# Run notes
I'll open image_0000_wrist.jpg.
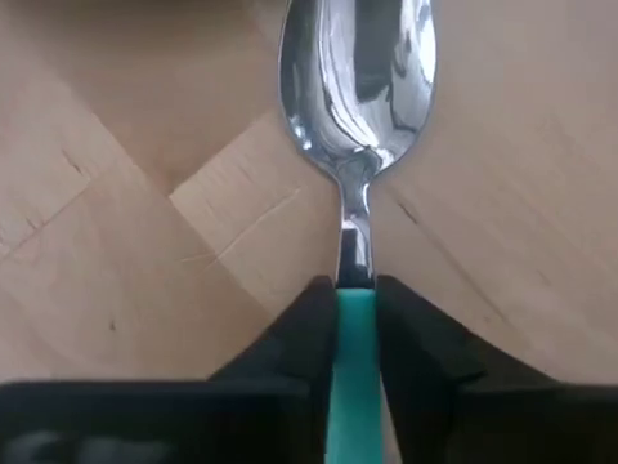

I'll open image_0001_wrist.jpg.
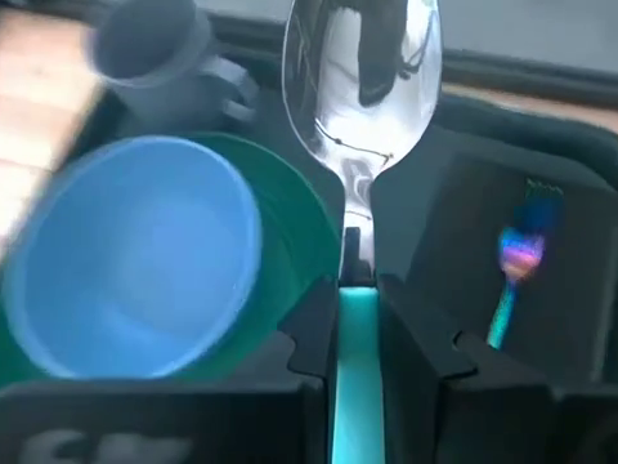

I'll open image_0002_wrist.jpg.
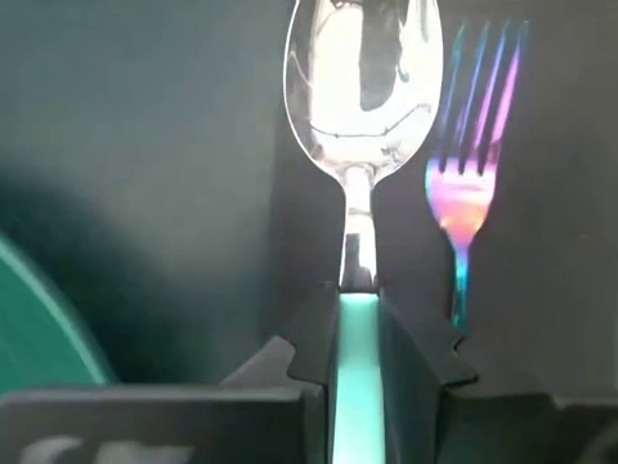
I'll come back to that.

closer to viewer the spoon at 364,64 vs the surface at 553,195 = The spoon at 364,64
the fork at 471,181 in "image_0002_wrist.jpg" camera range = 14.5 cm
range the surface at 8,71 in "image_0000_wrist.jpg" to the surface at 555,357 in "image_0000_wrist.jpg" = 16.2 cm
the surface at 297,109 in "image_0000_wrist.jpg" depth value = 10.5 cm
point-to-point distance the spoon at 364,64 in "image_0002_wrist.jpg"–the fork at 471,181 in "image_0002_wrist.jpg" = 6.1 cm
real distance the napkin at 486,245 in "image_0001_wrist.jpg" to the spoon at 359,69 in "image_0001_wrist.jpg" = 22.4 cm
